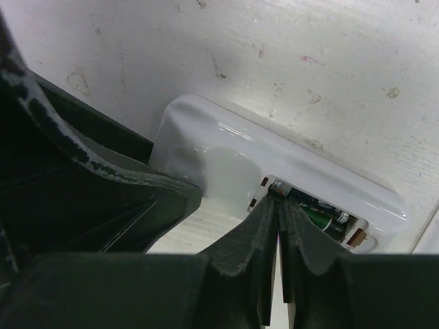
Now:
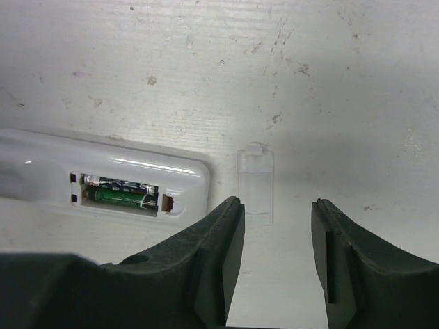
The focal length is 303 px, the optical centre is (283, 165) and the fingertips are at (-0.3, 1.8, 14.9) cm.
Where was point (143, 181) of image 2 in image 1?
[344, 207]
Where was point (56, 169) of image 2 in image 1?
[250, 167]
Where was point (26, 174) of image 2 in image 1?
[211, 161]
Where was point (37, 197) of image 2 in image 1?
[210, 189]
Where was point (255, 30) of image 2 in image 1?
out of view
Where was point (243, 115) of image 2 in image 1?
out of view
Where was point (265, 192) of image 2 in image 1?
out of view
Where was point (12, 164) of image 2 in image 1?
[200, 146]
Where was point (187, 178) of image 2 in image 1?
[395, 219]
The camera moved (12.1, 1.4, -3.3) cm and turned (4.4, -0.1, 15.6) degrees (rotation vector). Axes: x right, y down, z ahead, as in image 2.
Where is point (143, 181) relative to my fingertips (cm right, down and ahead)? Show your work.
Match in image 1: (344, 207)
Lens distortion: small
Without the rotation = (344, 207) rotated by (-4.4, 0.1, -15.6) degrees = (358, 212)
Disparity in x = 358 − 143 = 215 px
Pixels from centre = 358 − 283 = 75 px
Depth = (focal length × move right − pixels from centre × move ahead) / disparity = (303 × 12.1 − 75 × (-3.3)) / 215 = (3666.3 − (-247.5)) / 215 = 3913.8 / 215 = 18.2 cm
Right of the camera = (x − centre x) × depth / focal length = (143 − 283) × 18.2 / 303 = -8.4 cm
Down from the camera = (y − centre y) × depth / focal length = (181 − 165) × 18.2 / 303 = 1.0 cm
Offset = (right, down, depth) − fingertips = (-8.4, 1.0, 18.2) − (-0.3, 1.8, 14.9) = (-8.1, -0.8, 3.3) cm
Would the fingertips close on that exact spot? no
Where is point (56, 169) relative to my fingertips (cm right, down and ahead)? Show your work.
Match in image 1: (250, 167)
Lens distortion: small
Without the rotation = (250, 167) rotated by (-4.4, 0.1, -15.6) degrees = (255, 199)
Disparity in x = 255 − 56 = 199 px
Pixels from centre = 255 − 283 = -28 px
Depth = (focal length × move right − pixels from centre × move ahead) / disparity = (303 × 12.1 − (-28) × (-3.3)) / 199 = (3666.3 − 92.4) / 199 = 3573.9 / 199 = 18.0 cm
Right of the camera ≈ -13.7 cm
Down from the camera ≈ 0.3 cm
Offset = (right, down, depth) − fingertips = (-13.7, 0.3, 18.0) − (-0.3, 1.8, 14.9) = (-13.4, -1.5, 3.1) cm
Would the fingertips close on that exact spot? no
